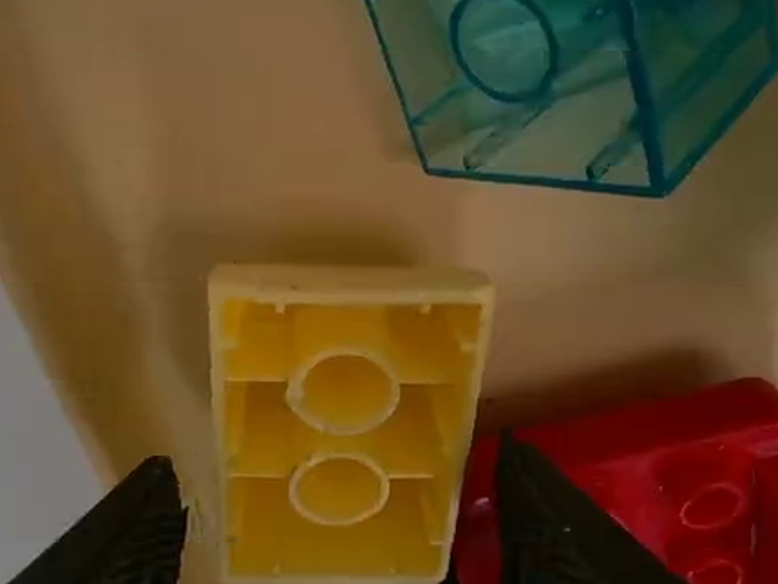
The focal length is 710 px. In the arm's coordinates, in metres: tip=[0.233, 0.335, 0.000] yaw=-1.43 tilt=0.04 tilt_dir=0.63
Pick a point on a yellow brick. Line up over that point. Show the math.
Yellow brick: pixel (346, 512)
Going straight down, the gripper lands at: (339, 487)
Offset right in the image ≈ 0.001 m
Offset up in the image ≈ -0.001 m
Image right, in the arm's axes = (cos(yaw), sin(yaw)) = (cos(-1.43), sin(-1.43)) = (0.140, -0.990)
Image up, in the arm's axes = (-sin(yaw), cos(yaw)) = (0.990, 0.140)
Move = offset right × image right + offset up × image up = 0.001 × (0.140, -0.990) + (-0.001) × (0.990, 0.140) = (-0.001, -0.001) m
New position = tip + move = (0.233, 0.335) + (-0.001, -0.001) = (0.232, 0.334) m
Distance to move = √((-0.001)² + (-0.001)²) = 0.001 m
Lined up before the move (within 0.02 m)? 0.001 < 0.02, so yes
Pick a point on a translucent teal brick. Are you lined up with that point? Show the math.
Translucent teal brick: pixel (518, 46)
Going straight down, the gripper lands at: (339, 487)
Offset right in the image ≈ 0.019 m
Offset up in the image ≈ 0.057 m
Image right, in the arm's axes = (cos(yaw), sin(yaw)) = (cos(-1.43), sin(-1.43)) = (0.140, -0.990)
Image up, in the arm's axes = (-sin(yaw), cos(yaw)) = (0.990, 0.140)
Move = offset right × image right + offset up × image up = 0.019 × (0.140, -0.990) + 0.057 × (0.990, 0.140) = (0.059, -0.011) m
New position = tip + move = (0.233, 0.335) + (0.059, -0.011) = (0.292, 0.324) m
Distance to move = √(0.059² + (-0.011)²) = 0.060 m
Lined up (within 0.02 m)? 0.060 ≥ 0.02, so no
